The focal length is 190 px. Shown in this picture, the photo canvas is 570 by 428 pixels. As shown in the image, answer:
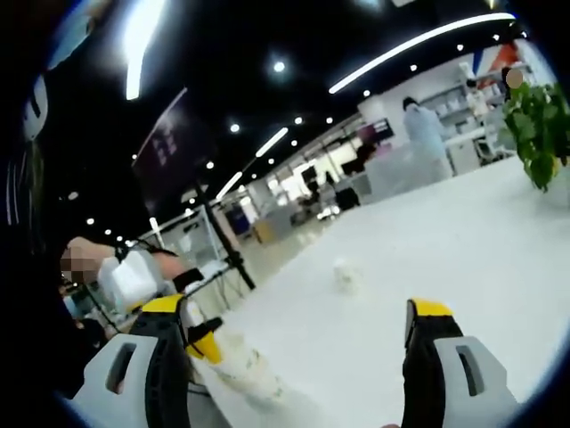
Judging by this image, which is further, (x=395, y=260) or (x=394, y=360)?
(x=395, y=260)

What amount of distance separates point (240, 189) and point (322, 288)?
5.046 metres

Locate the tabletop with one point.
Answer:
[463,241]

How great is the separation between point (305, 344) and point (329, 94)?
457.8cm

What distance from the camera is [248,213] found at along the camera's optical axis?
5237 mm

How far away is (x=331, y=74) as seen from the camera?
114.24 inches

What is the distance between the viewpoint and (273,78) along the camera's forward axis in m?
2.522

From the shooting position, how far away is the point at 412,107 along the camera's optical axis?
168.9 centimetres

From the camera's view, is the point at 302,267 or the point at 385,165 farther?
the point at 385,165

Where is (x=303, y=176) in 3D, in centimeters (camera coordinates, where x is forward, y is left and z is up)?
(510.9, -23.1, 110.7)

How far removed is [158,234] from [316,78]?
601.4 centimetres

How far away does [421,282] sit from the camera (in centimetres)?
30.5

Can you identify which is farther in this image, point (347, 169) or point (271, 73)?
point (347, 169)

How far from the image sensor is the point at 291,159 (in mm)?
5252

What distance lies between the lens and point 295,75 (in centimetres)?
265.3

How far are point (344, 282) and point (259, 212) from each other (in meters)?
4.976

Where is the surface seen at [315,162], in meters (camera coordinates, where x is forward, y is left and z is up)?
(5.306, -0.605, 1.582)

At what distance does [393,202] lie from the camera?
0.911m
